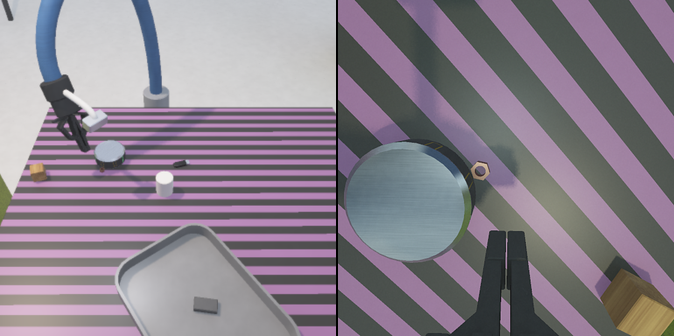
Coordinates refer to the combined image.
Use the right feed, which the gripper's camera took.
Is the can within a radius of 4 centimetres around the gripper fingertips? no
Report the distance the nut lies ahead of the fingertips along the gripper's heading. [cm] Along the gripper's pointing direction, the nut lies ahead of the fingertips by 7.1 centimetres.
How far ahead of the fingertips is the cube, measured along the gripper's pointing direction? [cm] Projected onto the approach axis, the distance from the fingertips to the cube comes to 1.2 centimetres.
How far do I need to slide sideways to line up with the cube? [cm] Measured sideways from the fingers, the position of the cube is 9.5 centimetres right.
